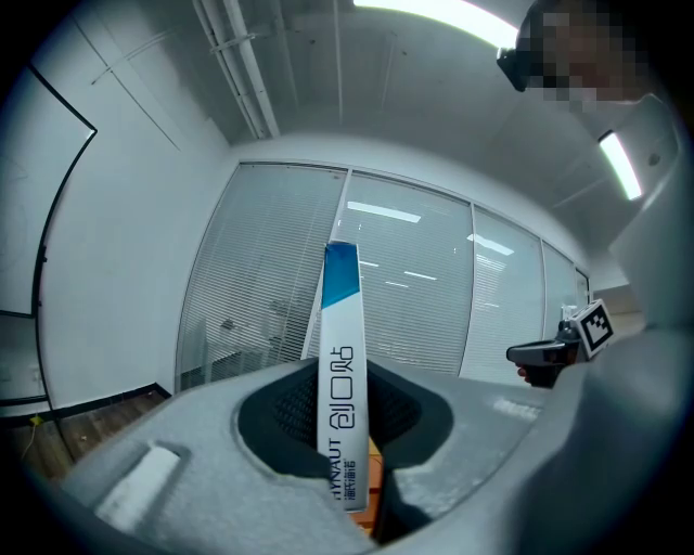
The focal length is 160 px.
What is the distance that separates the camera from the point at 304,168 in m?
1.399

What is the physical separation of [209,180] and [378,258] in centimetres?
198.2

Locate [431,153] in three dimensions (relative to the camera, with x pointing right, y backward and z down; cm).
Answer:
(95.7, -148.7, -140.5)

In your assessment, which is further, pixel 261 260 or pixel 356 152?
pixel 356 152

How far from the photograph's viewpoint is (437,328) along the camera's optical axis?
1133 millimetres

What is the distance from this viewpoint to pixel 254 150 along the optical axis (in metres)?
1.470

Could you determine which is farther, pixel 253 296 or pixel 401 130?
pixel 401 130

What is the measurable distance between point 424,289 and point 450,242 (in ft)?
1.683

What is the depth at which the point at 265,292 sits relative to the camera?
3.819 feet

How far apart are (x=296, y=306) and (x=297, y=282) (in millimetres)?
175

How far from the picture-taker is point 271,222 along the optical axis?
127.9 cm

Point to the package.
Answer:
(341, 369)

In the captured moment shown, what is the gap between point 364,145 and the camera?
1.469m

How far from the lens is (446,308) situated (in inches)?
45.86

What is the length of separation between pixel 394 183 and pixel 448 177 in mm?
680

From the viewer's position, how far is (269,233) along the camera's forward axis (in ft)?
4.133

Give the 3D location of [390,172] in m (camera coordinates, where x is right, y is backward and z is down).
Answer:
(0.420, -1.387, -0.992)
